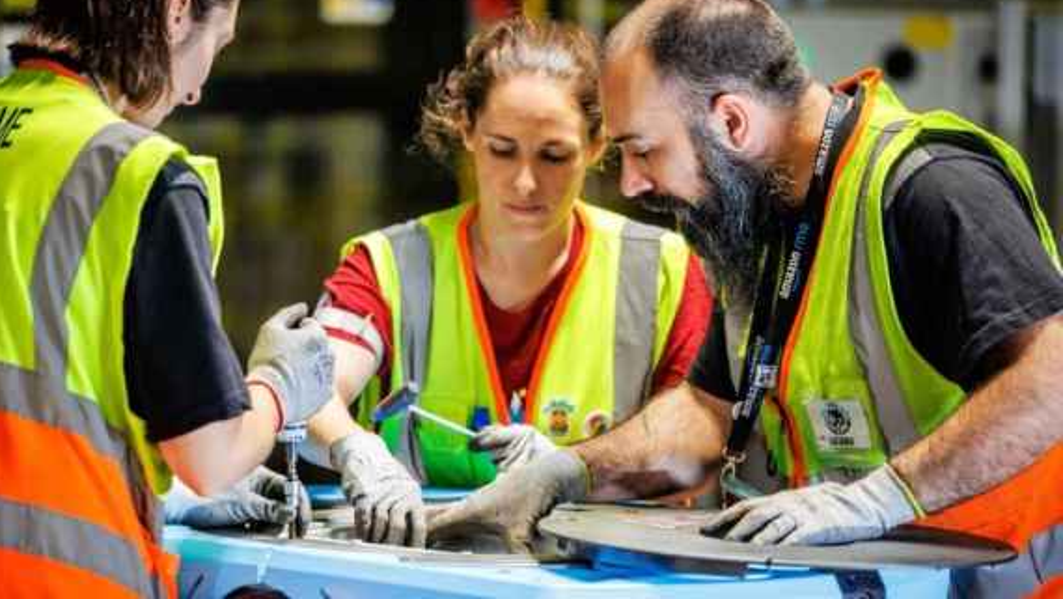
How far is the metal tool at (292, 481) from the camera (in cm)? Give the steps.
Edges: (292, 424), (290, 538)
Real size across the view ~ 14.3 cm
Apparent size = sqrt((292 - 290)**2 + (538 - 424)**2) = 114 px
Focal length ~ 4320 px
Depth = focal length * real size / apparent size = 4320 * 14.3 / 114 = 541.9 cm
